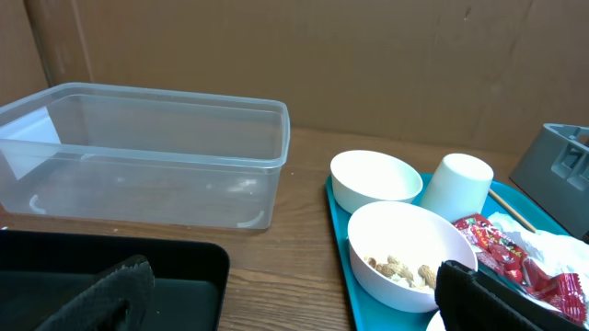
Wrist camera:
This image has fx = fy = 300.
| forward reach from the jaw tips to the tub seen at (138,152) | 187 millimeters |
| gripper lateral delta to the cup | 190 millimeters right |
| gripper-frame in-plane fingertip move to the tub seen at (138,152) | 148 millimeters left, 39 millimeters down |
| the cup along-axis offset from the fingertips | 232 millimeters |
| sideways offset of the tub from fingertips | 148 millimeters left |
